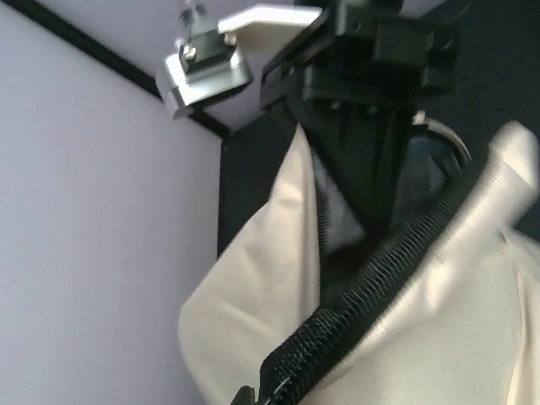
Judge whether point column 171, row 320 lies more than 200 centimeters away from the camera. Nope
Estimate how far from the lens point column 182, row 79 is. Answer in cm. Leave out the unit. 16.0
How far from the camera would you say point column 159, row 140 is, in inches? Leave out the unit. 33.1
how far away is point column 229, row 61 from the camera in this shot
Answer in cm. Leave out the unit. 16.5
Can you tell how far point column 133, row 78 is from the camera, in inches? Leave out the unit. 31.8
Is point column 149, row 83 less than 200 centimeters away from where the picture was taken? Yep
